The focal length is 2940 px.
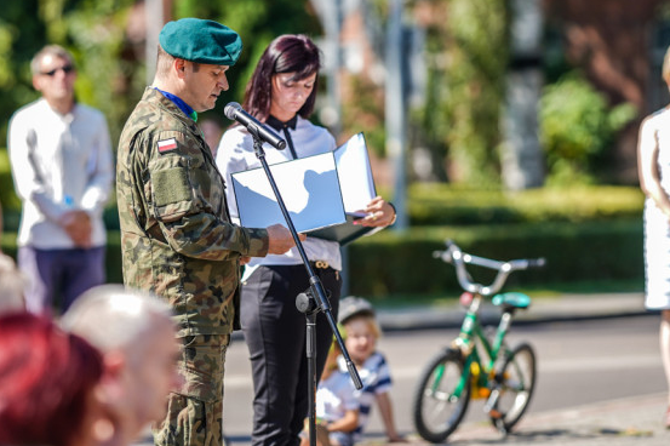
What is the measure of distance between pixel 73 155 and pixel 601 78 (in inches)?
1844

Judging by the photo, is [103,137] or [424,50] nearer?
[103,137]

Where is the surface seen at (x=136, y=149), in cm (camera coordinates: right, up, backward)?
(-68, 25, -1010)

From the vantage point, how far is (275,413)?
11.3 m

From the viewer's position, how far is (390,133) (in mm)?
36816

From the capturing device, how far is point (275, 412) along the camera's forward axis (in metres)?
11.3

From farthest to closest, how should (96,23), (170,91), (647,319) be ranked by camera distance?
1. (96,23)
2. (647,319)
3. (170,91)

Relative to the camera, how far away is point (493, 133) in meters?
41.6

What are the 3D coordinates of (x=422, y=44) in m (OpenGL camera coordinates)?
(1.35, 2.78, -45.63)

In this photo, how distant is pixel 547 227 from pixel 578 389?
684 inches

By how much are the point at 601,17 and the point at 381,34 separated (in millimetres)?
17205

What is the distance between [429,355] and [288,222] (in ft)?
48.5

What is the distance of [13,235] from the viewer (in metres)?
32.8

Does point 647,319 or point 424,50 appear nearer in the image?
point 647,319

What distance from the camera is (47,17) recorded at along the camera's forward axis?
4715 centimetres

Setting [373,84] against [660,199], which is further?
[373,84]

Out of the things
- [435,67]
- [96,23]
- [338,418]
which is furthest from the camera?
[96,23]

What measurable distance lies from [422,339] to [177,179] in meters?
17.5

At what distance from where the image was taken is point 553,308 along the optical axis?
103ft

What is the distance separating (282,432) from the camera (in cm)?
1132

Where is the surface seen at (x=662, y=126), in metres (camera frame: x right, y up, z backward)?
(1.91, 0.56, -17.19)

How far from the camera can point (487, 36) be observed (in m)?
40.1

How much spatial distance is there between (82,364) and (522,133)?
43.2m
